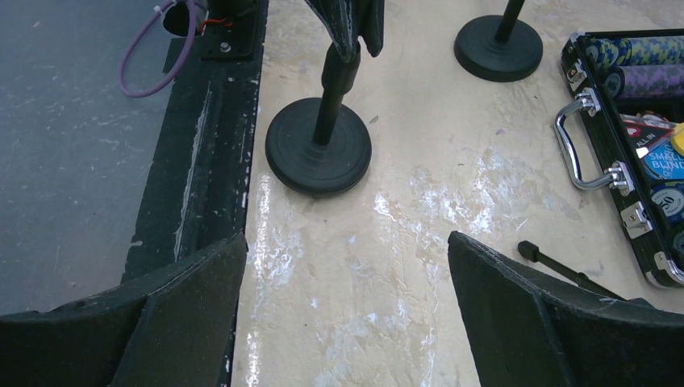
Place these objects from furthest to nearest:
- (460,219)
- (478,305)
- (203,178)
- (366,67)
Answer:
(366,67) > (203,178) > (460,219) > (478,305)

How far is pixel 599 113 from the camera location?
36.4cm

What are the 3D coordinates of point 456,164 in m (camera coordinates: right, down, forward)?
(0.118, -0.037, 0.381)

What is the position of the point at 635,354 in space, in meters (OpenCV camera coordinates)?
(0.042, 0.023, 0.051)

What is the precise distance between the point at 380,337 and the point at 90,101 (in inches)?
17.53

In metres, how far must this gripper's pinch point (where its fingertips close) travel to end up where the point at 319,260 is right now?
0.195

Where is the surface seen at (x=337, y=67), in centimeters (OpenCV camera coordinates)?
(-0.8, -9.4, 25.0)

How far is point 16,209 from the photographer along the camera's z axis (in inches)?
14.50

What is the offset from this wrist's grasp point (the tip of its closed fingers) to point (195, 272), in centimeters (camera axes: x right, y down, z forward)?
(-4.3, -0.4, -4.5)

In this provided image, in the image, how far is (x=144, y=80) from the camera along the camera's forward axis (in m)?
0.447

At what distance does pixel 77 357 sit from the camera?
57 mm

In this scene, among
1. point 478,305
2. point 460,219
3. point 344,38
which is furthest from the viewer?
point 460,219

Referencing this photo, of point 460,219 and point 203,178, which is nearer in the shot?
point 460,219

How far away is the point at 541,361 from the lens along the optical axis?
7.5 cm

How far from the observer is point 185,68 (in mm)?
454

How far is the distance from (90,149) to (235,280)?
0.378 meters

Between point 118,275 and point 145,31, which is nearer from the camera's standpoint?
point 118,275

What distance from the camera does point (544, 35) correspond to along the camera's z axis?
18.31 inches

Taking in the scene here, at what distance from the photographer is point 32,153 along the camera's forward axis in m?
0.401

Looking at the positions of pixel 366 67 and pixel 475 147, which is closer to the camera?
pixel 475 147

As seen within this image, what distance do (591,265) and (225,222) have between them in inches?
14.07

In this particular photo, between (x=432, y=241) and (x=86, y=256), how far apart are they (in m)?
0.341

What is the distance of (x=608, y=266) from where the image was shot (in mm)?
324

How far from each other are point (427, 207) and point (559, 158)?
0.160m

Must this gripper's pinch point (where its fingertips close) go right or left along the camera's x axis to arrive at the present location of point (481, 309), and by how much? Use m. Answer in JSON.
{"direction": "right", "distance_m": 0.044}

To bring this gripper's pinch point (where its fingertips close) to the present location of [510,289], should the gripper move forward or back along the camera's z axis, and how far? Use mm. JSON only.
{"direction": "back", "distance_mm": 56}

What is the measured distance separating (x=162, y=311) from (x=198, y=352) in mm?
26
